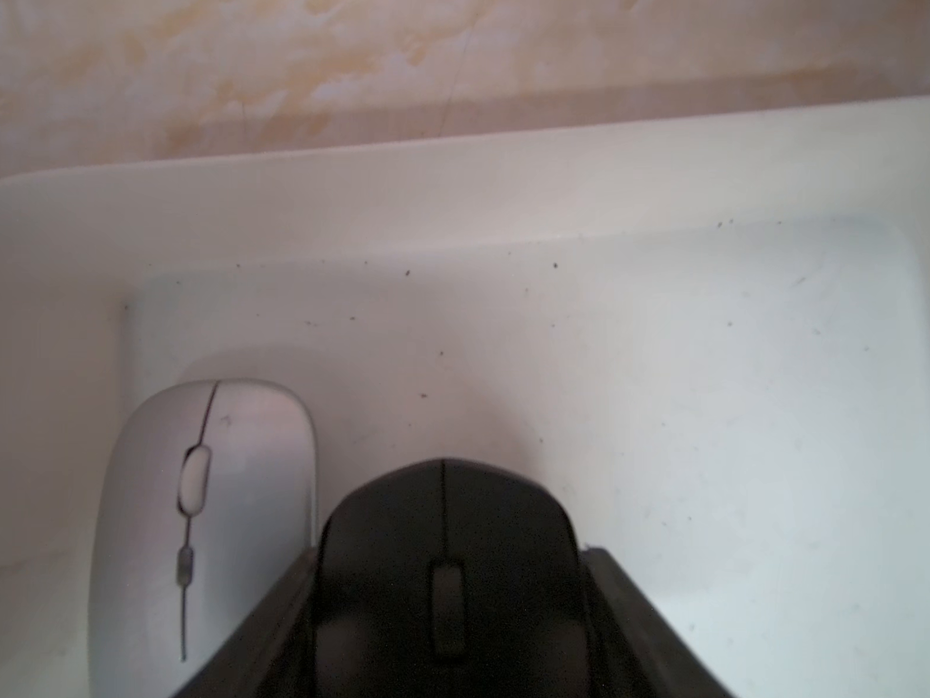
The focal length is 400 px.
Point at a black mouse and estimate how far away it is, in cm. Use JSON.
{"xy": [450, 604], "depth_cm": 7.4}
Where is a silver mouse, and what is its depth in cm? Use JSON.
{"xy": [207, 504], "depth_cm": 9.7}
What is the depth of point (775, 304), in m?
0.123
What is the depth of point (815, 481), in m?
0.120
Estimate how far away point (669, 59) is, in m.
0.130
